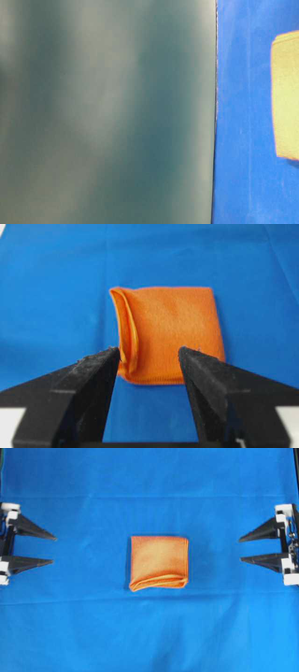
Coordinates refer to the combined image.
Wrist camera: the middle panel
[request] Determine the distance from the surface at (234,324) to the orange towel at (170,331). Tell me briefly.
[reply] Around 9.1 cm.
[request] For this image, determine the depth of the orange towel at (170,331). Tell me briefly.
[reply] Roughly 39.2 cm.
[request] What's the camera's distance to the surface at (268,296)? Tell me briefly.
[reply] I'd estimate 43.8 cm.
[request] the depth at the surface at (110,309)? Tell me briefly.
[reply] It's 44.4 cm away.
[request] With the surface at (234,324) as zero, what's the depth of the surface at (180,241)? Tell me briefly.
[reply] The surface at (180,241) sits 12.2 cm further back.
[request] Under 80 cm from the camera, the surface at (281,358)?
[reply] Yes.
